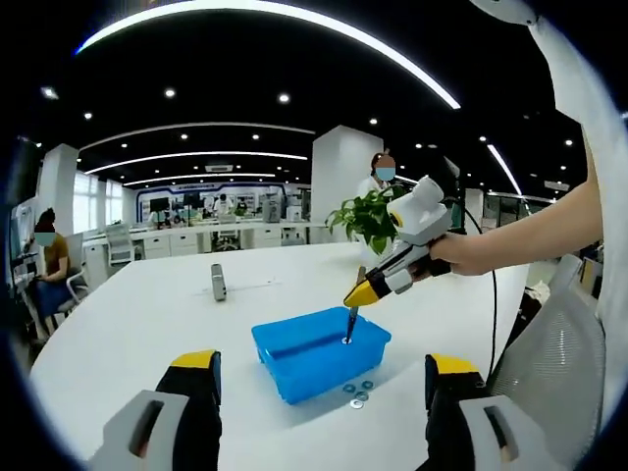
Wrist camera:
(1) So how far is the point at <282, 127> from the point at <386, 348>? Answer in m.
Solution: 3.856 metres
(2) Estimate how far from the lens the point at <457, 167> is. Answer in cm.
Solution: 158.4 centimetres
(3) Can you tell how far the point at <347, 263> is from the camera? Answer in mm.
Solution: 861 millimetres
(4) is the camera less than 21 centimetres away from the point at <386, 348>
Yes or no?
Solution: no
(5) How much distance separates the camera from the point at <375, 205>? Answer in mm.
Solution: 742 millimetres
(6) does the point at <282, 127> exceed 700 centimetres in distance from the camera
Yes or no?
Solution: no
